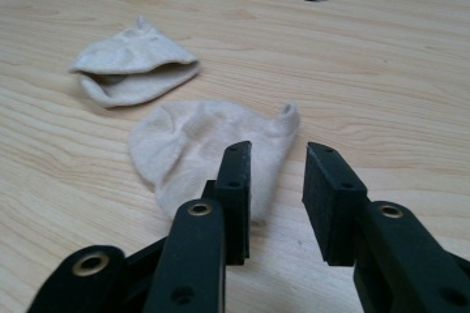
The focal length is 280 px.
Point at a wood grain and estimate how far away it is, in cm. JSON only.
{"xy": [402, 73], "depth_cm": 24.2}
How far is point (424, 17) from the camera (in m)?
0.31
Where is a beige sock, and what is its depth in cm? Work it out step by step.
Position in the image: (132, 65)
Endpoints: (86, 91), (173, 43)
Size in pixels = sqrt((173 - 86)**2 + (91 - 43)**2) = 99 px
Actual size ~ 7.8 cm
Depth = focal length * actual size / size in pixels = 280 * 7.8 / 99 = 22.1 cm
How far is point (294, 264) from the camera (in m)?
0.14
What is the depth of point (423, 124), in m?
0.20
